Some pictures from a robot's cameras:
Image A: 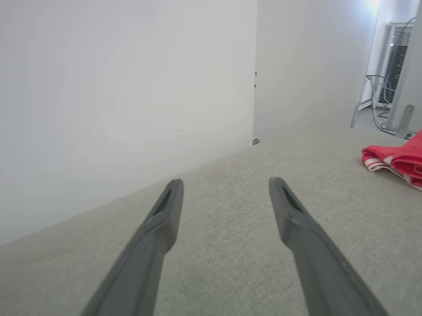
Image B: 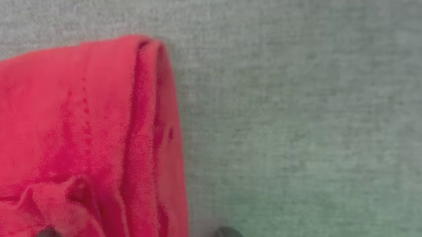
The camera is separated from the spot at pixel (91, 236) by 8.9 centimeters.
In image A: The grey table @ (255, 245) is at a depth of 19.2 centimeters.
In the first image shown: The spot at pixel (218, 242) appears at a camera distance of 20.1 centimeters.
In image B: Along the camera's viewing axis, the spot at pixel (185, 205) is 9.6 centimeters out.
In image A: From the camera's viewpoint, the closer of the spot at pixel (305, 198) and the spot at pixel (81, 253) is the spot at pixel (81, 253).
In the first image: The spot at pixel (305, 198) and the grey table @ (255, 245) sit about 9.3 centimeters from each other.
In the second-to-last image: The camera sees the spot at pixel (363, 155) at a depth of 31.5 centimeters.
